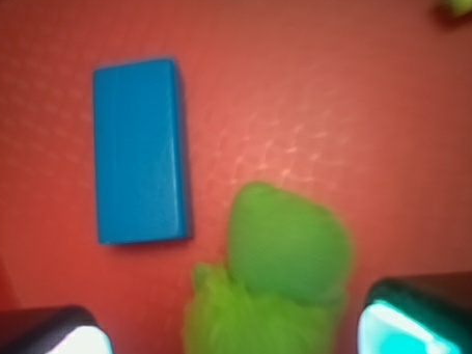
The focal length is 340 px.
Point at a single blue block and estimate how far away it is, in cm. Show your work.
Location: (140, 151)
Endpoints: (136, 62), (144, 242)
Apparent size = √((144 - 136)² + (242 - 62)²) = 180 px
Physical size ≈ 6.0 cm
Depth = focal length · physical size / apparent size = 340 · 6.0 / 180 = 11.3 cm
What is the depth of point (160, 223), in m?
0.108
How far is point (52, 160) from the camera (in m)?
0.124
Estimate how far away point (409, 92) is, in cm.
12.0
